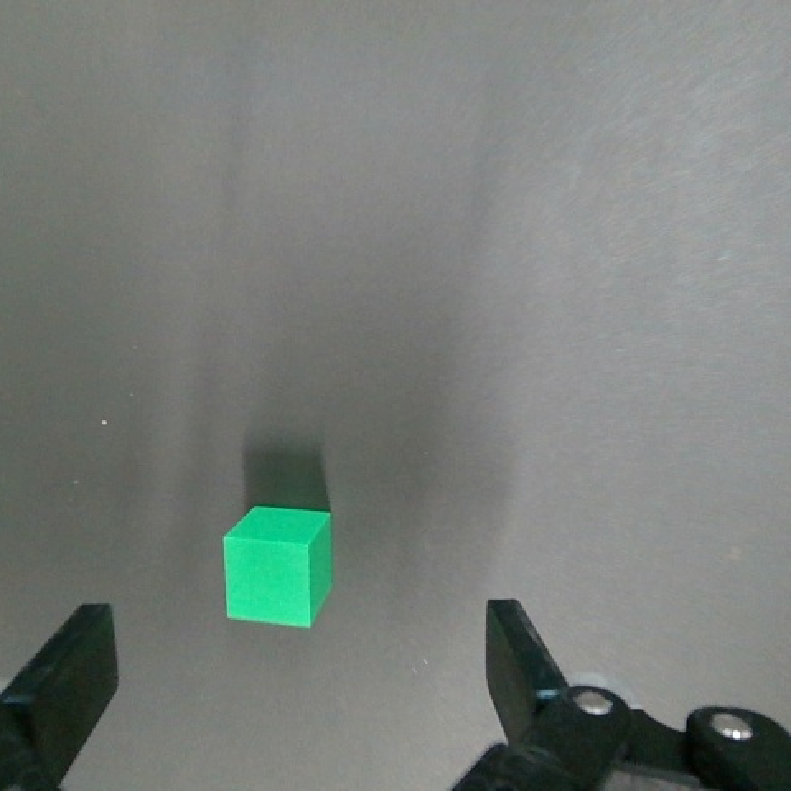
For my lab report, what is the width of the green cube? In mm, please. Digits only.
44

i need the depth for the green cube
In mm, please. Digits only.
245

